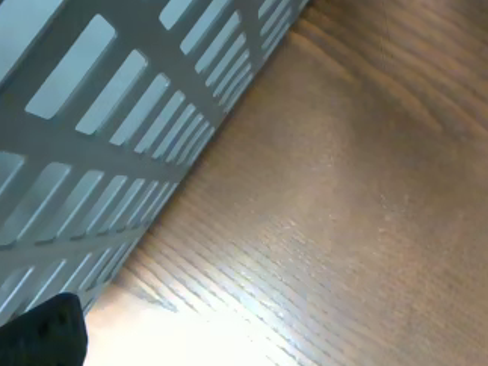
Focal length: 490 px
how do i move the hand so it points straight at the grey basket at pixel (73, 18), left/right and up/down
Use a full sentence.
Getting the TCP in line with the grey basket takes 4.9 cm left and 4.9 cm up.
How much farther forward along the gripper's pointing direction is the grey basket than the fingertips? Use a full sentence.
The remaining forward travel before the fingers are even with the grey basket is 4.5 cm.
